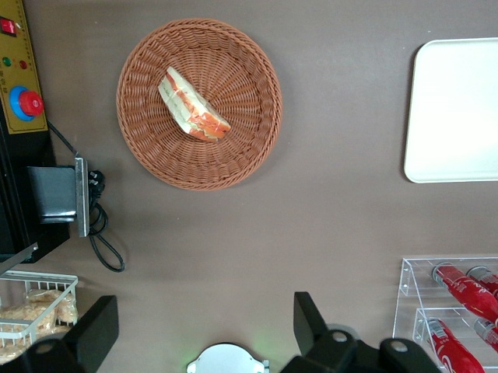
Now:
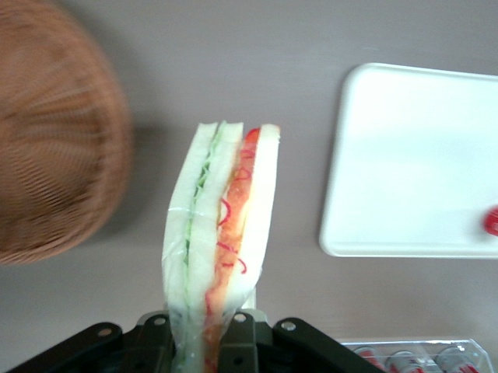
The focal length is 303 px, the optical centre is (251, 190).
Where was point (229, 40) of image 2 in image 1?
[335, 39]
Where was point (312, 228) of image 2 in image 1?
[396, 164]
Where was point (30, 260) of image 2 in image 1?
[222, 187]
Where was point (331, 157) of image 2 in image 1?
[407, 110]
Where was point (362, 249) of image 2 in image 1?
[436, 179]
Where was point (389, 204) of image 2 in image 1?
[454, 142]
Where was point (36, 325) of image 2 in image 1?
[210, 242]
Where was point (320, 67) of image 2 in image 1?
[396, 49]
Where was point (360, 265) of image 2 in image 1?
[436, 191]
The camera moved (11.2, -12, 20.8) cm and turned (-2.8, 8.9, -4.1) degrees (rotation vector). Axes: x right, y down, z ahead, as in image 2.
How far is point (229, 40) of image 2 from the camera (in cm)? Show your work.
In image 1: (335, 39)
Lens distortion: small
With the camera's turn undone = (335, 39) rotated by (2.8, -8.9, 4.1) degrees = (298, 30)
Disparity in x = 298 − 229 = 69 px
Pixels from centre = 298 − 251 = 47 px
Depth = (focal length × move right − pixels from centre × move ahead) ÷ disparity = (303 × 11.2 − 47 × 20.8) ÷ 69 = (3393.6 − 977.6) ÷ 69 = 2416 ÷ 69 = 35.0 cm
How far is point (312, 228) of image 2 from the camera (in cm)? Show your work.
In image 1: (396, 164)
Lens distortion: small
With the camera's turn undone = (396, 164) rotated by (2.8, -8.9, 4.1) degrees = (344, 159)
Disparity in y = 159 − 228 = -69 px
Pixels from centre = 159 − 190 = -31 px
Depth = (focal length × move down − pixels from centre × move ahead) ÷ disparity = (303 × (-12) − (-31) × 20.8) ÷ (-69) = (-3636 − (-644.8)) ÷ (-69) = -2991.2 ÷ (-69) = 43.4 cm
